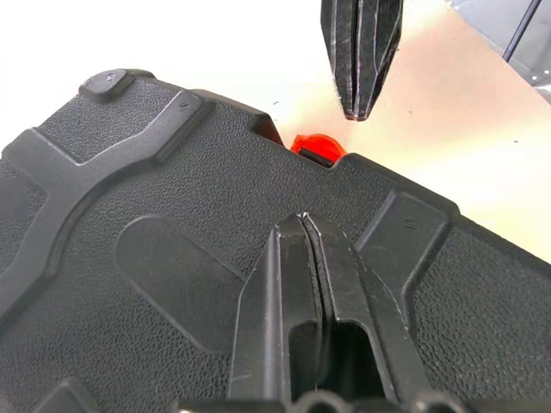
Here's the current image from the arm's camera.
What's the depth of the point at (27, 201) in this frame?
14.0 cm.
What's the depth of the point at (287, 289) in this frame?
6.2 cm.
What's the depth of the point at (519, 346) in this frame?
8.7 cm.
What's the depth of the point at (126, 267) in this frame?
11.0 cm.
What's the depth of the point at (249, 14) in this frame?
26.1 cm.
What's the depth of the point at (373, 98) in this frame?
12.8 cm.
